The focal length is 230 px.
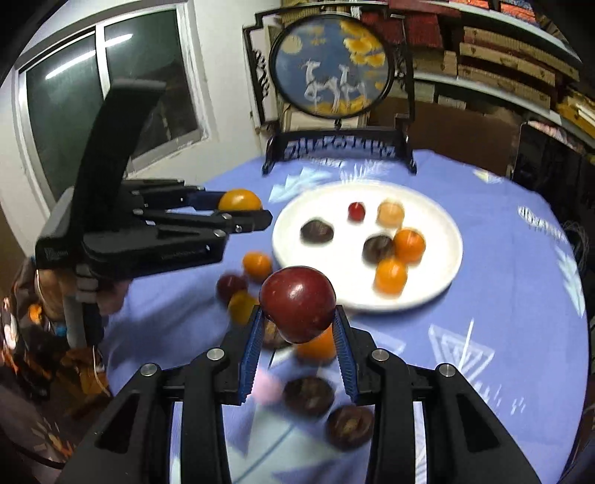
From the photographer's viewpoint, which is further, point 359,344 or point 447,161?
point 447,161

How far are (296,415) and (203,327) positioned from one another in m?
0.143

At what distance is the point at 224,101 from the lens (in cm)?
115.7

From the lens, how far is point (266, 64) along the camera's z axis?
0.429m

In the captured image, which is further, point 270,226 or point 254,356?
point 270,226

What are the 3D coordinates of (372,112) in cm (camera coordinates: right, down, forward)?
(42.4, -81.2, 109.0)

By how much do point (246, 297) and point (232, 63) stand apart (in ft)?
5.026

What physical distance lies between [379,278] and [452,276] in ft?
0.274

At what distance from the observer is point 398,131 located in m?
0.488

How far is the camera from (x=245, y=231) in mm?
166

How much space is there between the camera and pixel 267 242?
34.0 centimetres

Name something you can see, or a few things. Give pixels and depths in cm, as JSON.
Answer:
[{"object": "plate", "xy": [439, 223], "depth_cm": 29.0}, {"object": "dark red apple", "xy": [297, 302], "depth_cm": 10.2}]

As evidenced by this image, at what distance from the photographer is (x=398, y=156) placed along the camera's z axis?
535mm

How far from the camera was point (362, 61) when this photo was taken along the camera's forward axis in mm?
383

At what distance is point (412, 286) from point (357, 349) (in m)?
0.192

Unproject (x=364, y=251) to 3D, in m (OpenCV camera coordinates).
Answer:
(0.079, -0.002, 0.271)

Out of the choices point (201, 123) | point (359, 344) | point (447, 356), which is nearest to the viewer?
point (359, 344)

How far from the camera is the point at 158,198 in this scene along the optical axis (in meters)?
0.158
